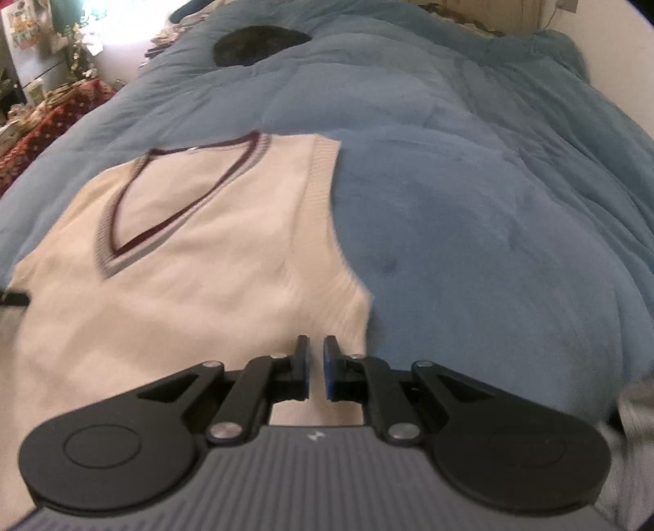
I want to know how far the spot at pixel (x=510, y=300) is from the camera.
18.1 cm
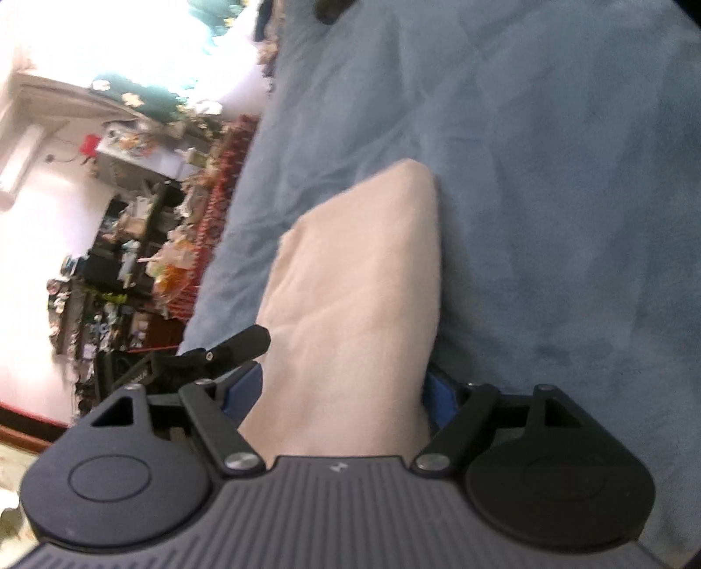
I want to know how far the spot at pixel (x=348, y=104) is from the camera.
37.8 cm
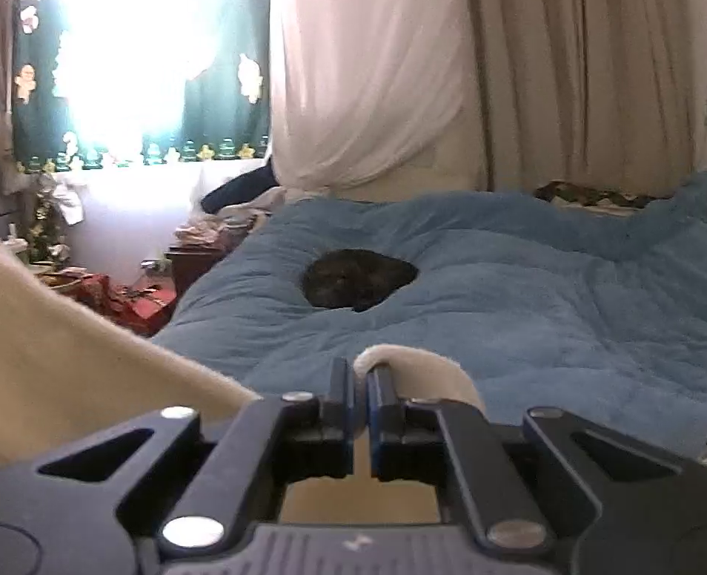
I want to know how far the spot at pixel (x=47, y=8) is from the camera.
210.6 cm
